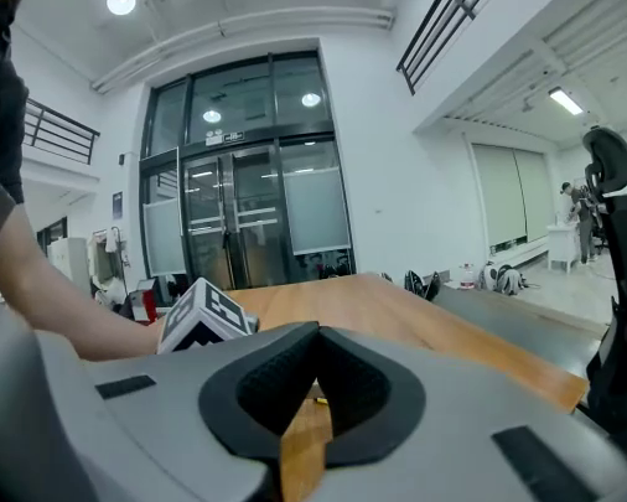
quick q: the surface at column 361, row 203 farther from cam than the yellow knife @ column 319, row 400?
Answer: yes
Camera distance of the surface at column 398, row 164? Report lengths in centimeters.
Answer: That's 226.3 centimeters.
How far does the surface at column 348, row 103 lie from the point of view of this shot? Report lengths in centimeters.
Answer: About 216.6 centimeters.
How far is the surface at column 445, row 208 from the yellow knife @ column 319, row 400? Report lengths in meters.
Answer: Estimated: 2.941 meters.
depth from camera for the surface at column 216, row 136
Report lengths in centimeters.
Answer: Depth: 236.1 centimeters.
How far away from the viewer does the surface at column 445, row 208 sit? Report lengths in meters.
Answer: 2.330 meters.
